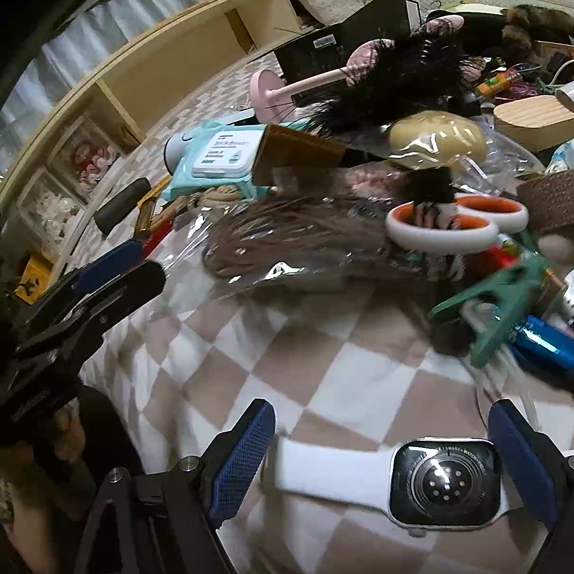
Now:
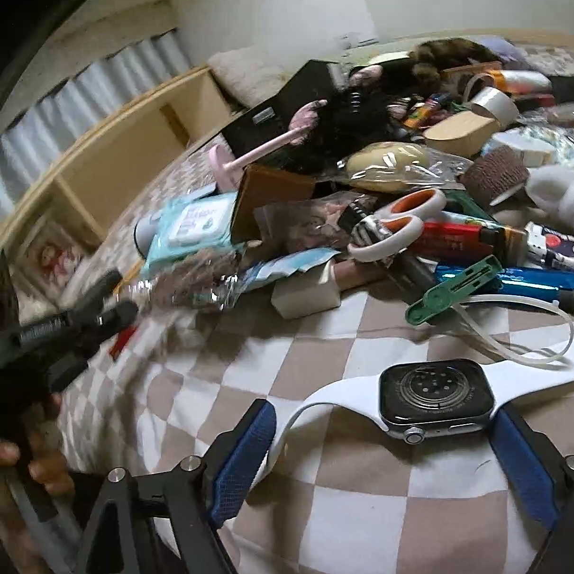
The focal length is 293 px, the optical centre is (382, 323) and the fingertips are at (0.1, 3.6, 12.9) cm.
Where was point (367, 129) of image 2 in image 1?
[426, 90]
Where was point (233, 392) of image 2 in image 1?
[230, 364]
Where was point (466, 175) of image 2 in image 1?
[523, 189]
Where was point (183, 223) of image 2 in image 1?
[210, 152]
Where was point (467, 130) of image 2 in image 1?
[544, 120]
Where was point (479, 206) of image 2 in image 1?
[528, 230]
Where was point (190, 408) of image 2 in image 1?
[182, 359]
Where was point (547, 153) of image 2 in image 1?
out of view
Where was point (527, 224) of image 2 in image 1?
[571, 270]
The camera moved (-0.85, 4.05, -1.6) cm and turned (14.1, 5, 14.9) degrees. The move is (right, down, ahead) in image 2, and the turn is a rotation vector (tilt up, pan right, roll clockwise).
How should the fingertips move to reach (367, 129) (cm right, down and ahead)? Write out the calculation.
In image 1: (426, 90)
Lens distortion: too large to triangulate
Estimated depth ≈ 20.3 cm
Right of the camera ≈ -1.2 cm
Down from the camera ≈ -16.0 cm
Offset = (right, down, depth) - fingertips = (-1.2, -16.0, 20.3) - (0.1, 3.6, 12.9) = (-1.3, -19.6, 7.4) cm
Between the fingers? no
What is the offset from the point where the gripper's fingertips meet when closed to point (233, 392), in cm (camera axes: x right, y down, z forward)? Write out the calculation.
In image 1: (230, 364)
Lens distortion: large, but it has little effect on this depth
With the camera's turn undone = (230, 364) rotated by (-14.1, -5, -14.9) degrees = (209, 494)
Shift in y = 494 - 392 = 102 px
Pixels from centre = 494 - 323 = 171 px
Depth = (focal length × move down - pixels from centre × move ahead) / shift = (293 × 4.05 - 171 × (-1.6)) / 102 = (1186.65 - (-273.6)) / 102 = 1460.25 / 102 = 14.3 cm
Right of the camera ≈ -8.2 cm
Down from the camera ≈ 3.8 cm
Offset = (right, down, depth) - fingertips = (-8.2, 3.8, 14.3) - (0.1, 3.6, 12.9) = (-8.3, 0.2, 1.4) cm
Between the fingers? no
